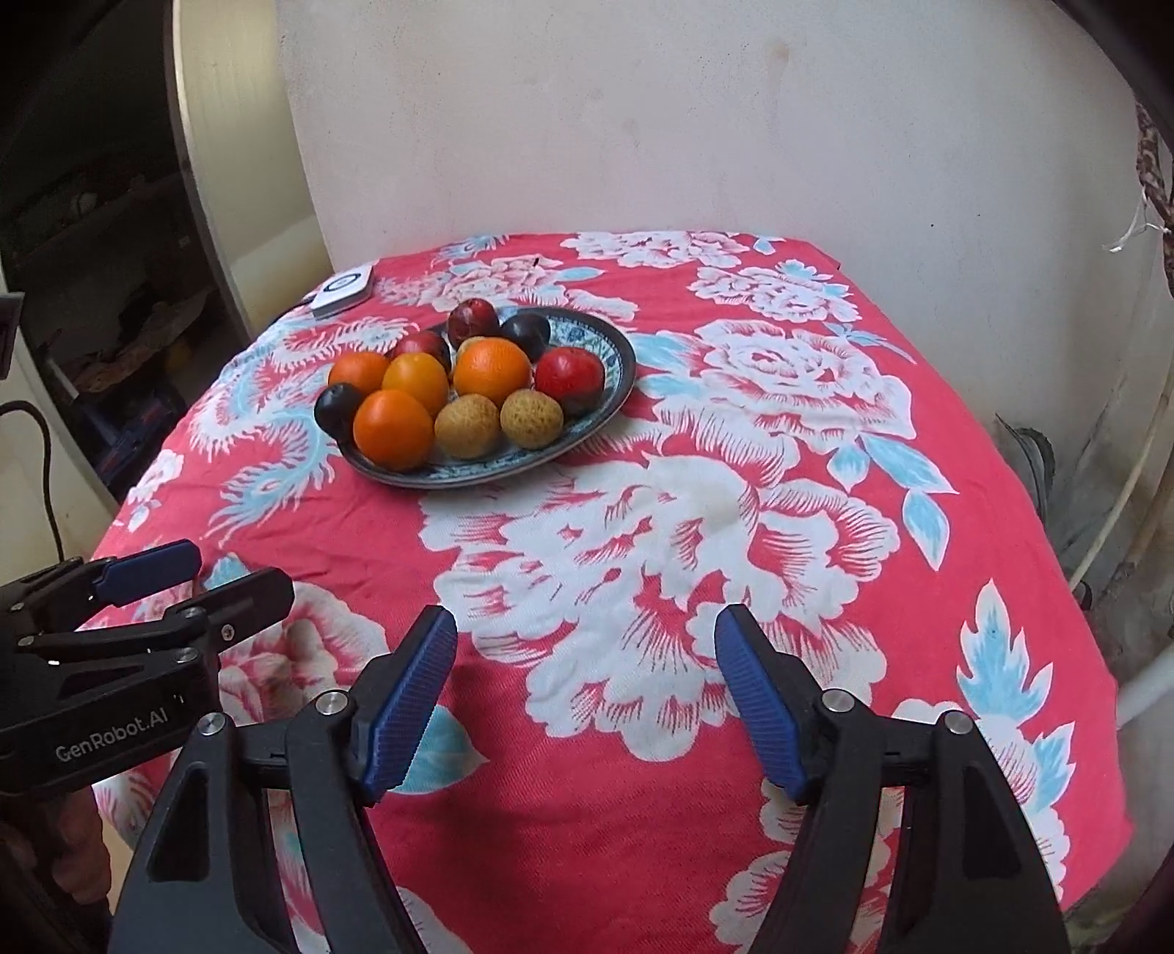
Width across the red apple located at (569, 376), please.
0.029 metres
Which one is closer up, the fruit plate or the tan round fruit located at (532, 419)?
The tan round fruit
Length of the straight line joining the tan round fruit located at (532, 419) and the fruit plate located at (577, 329)?
0.099 metres
